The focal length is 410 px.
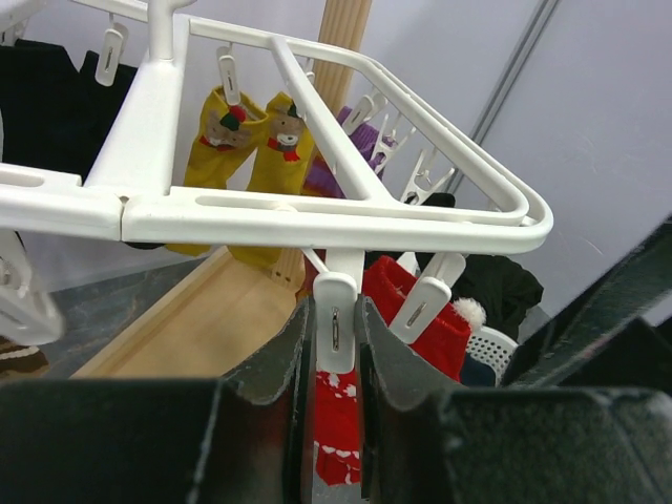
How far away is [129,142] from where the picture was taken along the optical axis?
0.16 m

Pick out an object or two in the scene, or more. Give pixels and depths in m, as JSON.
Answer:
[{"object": "peg", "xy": [336, 341], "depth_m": 0.151}]

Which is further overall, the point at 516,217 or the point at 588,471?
the point at 516,217

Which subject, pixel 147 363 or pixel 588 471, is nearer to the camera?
pixel 588 471

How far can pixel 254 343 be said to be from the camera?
66.2 centimetres

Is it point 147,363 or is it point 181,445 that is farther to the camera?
point 147,363

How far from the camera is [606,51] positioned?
0.74 m

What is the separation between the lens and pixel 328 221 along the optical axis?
0.492 ft

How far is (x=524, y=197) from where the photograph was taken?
20.0 cm

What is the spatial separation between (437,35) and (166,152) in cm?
70.9

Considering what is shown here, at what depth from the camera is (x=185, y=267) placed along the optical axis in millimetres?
746

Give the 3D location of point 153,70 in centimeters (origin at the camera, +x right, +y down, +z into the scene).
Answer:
(-10.7, -10.4, 23.0)

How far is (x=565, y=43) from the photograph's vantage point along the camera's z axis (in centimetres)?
79.5

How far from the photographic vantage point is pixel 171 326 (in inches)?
25.37

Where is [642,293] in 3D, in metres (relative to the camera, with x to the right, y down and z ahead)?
(0.117, 0.015, 0.158)

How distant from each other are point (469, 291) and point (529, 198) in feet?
1.94

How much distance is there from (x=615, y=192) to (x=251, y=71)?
69.4 centimetres

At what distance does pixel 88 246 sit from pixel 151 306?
0.14 metres
